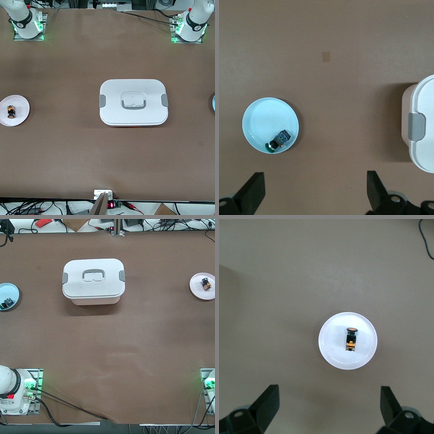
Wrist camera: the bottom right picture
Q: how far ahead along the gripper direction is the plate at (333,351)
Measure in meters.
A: 0.394
